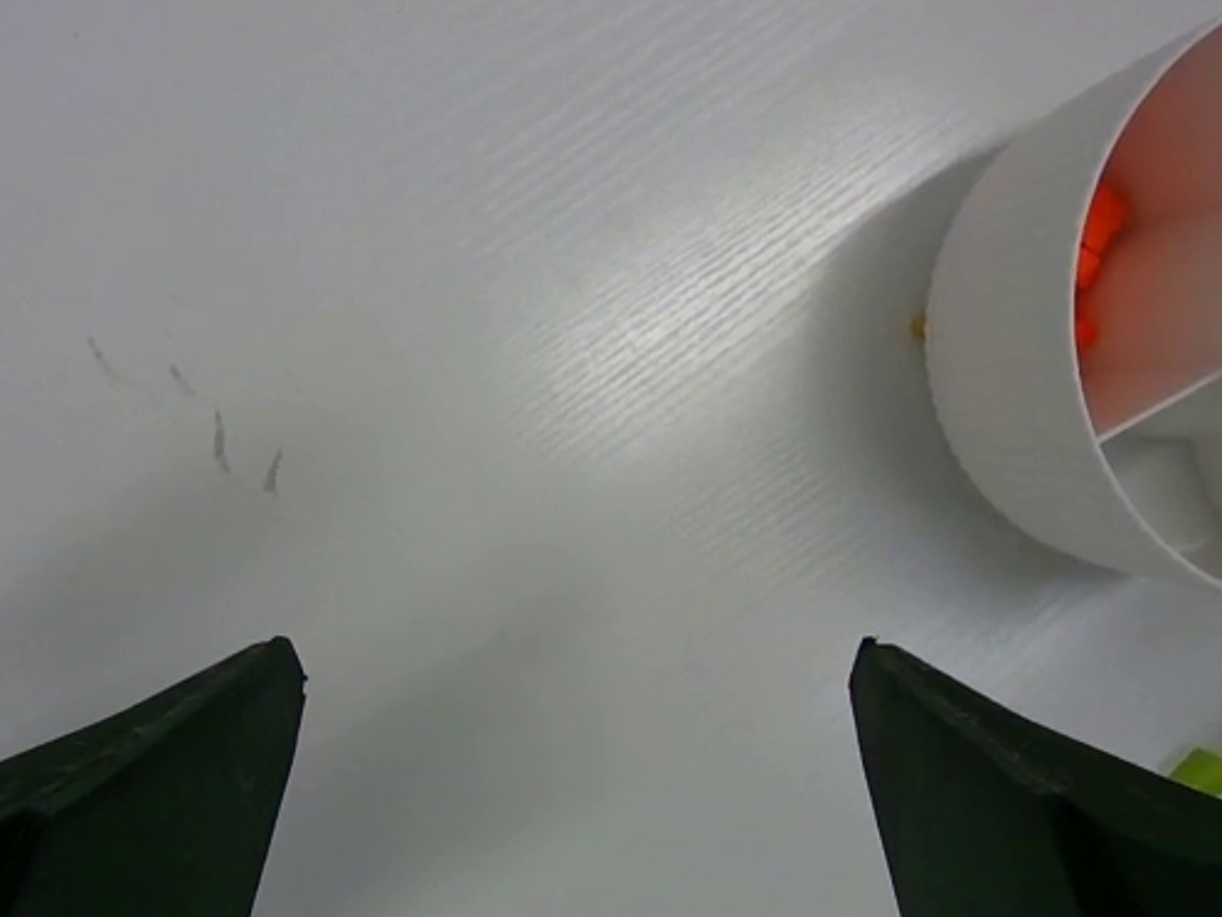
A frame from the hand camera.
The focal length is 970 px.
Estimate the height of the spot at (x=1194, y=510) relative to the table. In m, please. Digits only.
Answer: 0.023
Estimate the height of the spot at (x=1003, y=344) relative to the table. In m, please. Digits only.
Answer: 0.066
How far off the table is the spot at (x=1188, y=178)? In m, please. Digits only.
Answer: 0.062
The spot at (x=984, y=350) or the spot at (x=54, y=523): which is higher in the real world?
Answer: spot at (x=984, y=350)
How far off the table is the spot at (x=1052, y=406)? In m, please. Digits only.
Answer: 0.081
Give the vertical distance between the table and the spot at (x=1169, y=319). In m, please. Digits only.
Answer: 0.070
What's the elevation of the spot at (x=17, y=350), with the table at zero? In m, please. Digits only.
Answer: 0.000
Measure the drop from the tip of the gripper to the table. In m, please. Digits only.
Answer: 0.150
